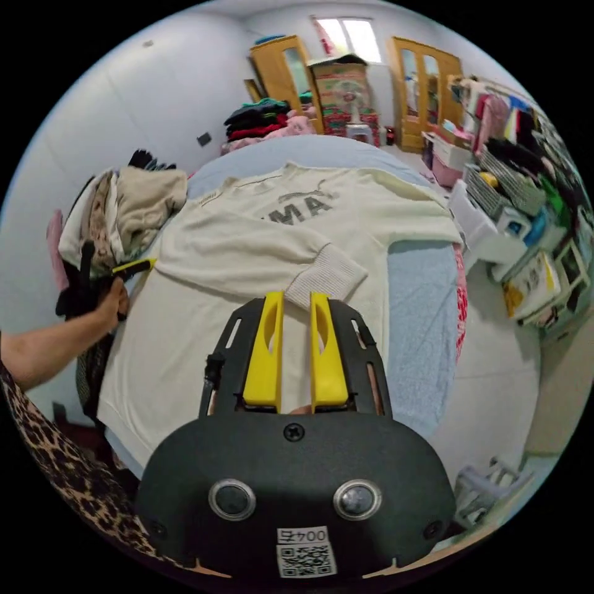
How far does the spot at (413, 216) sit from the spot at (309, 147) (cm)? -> about 48 centimetres
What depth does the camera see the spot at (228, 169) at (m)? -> about 0.54 metres
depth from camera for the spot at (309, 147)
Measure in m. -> about 0.46 metres
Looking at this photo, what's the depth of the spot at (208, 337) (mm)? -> about 234 millimetres
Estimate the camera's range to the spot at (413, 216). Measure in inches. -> about 9 inches
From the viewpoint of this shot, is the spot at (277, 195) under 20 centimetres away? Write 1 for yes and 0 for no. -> 0
